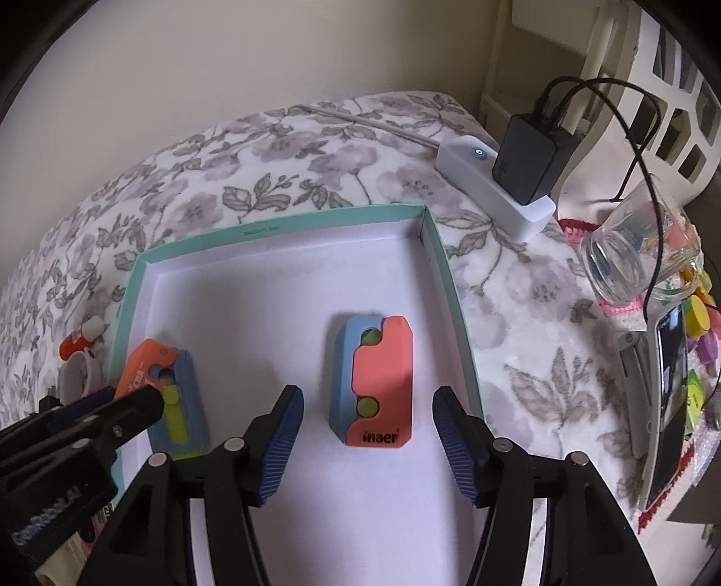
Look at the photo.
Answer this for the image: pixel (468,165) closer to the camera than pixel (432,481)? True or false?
False
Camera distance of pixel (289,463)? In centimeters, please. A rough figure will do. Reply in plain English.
I'd estimate 14 cm.
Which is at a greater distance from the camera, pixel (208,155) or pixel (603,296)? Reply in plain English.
It's pixel (208,155).
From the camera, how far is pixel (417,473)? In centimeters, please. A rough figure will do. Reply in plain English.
That's 13 cm.
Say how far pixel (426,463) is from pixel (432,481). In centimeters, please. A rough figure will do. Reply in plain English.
1 cm
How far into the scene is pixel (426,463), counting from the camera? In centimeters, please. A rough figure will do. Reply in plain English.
Somewhere near 13 cm.
